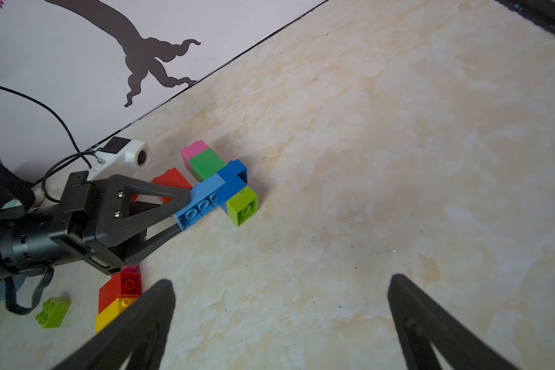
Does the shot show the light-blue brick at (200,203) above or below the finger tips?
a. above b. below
a.
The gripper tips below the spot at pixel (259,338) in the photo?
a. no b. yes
a.
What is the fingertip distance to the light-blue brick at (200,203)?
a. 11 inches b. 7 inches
b.
